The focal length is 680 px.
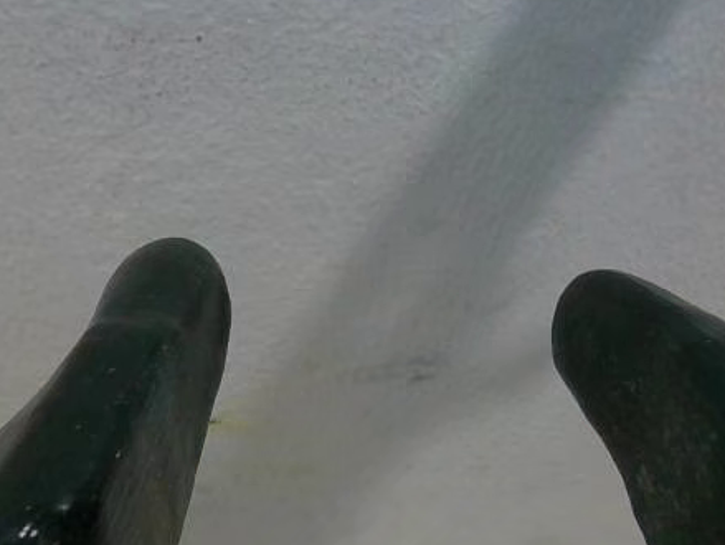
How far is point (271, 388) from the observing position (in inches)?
9.89

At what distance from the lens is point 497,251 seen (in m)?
0.225

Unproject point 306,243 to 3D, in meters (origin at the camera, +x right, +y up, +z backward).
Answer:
(-0.018, 0.009, -0.212)

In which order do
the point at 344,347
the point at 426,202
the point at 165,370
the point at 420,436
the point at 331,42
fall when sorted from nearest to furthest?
the point at 165,370, the point at 331,42, the point at 426,202, the point at 344,347, the point at 420,436

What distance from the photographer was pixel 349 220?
20.9cm

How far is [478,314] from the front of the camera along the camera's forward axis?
0.241 meters

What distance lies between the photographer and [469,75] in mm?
184

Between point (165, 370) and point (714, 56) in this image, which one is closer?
point (165, 370)

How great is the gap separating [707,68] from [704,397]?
0.508ft

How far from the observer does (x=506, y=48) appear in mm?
180

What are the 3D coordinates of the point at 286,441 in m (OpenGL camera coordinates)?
(-0.031, -0.068, -0.271)

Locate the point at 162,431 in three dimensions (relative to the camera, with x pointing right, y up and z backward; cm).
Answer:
(-2.1, -1.7, -7.0)

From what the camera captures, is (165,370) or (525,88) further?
(525,88)

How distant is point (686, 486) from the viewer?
0.241ft

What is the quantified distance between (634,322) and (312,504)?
0.241 m

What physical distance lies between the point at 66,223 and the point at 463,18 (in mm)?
126

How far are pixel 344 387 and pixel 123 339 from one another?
188mm

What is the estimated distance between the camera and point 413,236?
0.709ft

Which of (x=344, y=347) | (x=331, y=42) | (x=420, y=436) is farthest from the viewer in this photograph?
(x=420, y=436)

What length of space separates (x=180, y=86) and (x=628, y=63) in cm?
12.4

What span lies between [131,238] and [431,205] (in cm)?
9.2

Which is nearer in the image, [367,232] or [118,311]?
[118,311]

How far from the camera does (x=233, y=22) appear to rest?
166 mm
